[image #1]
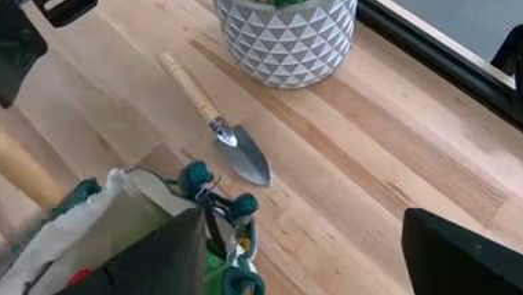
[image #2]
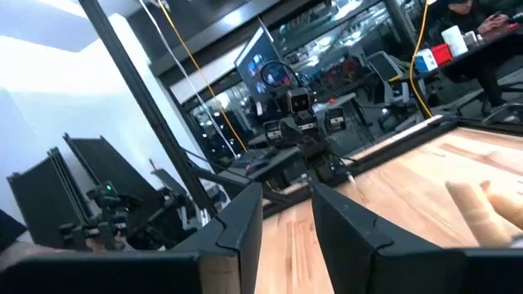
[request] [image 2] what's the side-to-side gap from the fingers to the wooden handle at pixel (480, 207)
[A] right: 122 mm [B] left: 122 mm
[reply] [A] right: 122 mm
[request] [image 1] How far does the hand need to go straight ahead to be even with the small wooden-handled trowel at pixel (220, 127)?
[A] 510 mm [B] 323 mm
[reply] [B] 323 mm
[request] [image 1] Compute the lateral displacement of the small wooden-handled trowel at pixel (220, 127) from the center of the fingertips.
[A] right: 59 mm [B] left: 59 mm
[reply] [B] left: 59 mm
